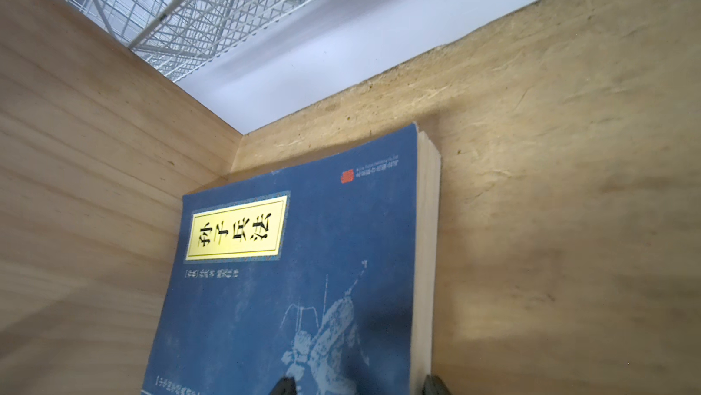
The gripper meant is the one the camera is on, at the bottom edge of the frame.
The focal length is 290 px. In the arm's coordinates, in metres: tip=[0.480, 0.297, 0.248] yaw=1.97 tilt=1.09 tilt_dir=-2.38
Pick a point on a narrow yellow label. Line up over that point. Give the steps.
Narrow yellow label: at (238, 230)
Going straight down, the gripper lands at: (353, 393)
Gap right in the image: about -0.074 m
Gap up in the image: about 0.077 m
Image right, in the arm's axes = (cos(yaw), sin(yaw)) = (cos(1.97), sin(1.97)) = (-0.389, 0.921)
Image up, in the arm's axes = (-sin(yaw), cos(yaw)) = (-0.921, -0.389)
Move = gap right * image right + gap up * image up = -0.074 * (-0.389, 0.921) + 0.077 * (-0.921, -0.389) = (-0.042, -0.098) m
Target = tip + move = (0.480, 0.297) + (-0.042, -0.098) = (0.438, 0.199) m
Distance to move = sqrt((-0.042)^2 + (-0.098)^2) = 0.107 m
Lined up to begin with (within 0.02 m)? 0.107 >= 0.02, so no
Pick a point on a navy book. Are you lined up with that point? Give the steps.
Navy book: at (302, 286)
Going straight down, the gripper lands at: (353, 393)
Gap right in the image: about -0.025 m
Gap up in the image: about 0.038 m
Image right, in the arm's axes = (cos(yaw), sin(yaw)) = (cos(1.97), sin(1.97)) = (-0.389, 0.921)
Image up, in the arm's axes = (-sin(yaw), cos(yaw)) = (-0.921, -0.389)
Move = gap right * image right + gap up * image up = -0.025 * (-0.389, 0.921) + 0.038 * (-0.921, -0.389) = (-0.025, -0.038) m
Target = tip + move = (0.480, 0.297) + (-0.025, -0.038) = (0.455, 0.259) m
Distance to move = sqrt((-0.025)^2 + (-0.038)^2) = 0.045 m
Lined up (within 0.02 m)? 0.045 >= 0.02, so no
